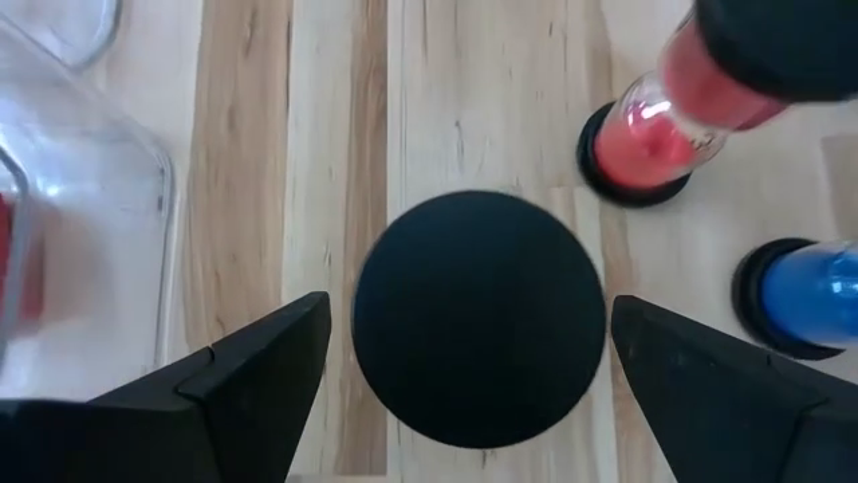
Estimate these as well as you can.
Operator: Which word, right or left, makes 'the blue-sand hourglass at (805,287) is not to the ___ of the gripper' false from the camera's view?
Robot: right
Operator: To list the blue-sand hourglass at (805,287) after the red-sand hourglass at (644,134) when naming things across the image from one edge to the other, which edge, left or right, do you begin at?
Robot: left
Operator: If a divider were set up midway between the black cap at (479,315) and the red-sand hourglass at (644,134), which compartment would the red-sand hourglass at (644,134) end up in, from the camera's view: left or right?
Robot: right
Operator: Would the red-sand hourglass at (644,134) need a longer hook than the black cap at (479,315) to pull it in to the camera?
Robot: yes
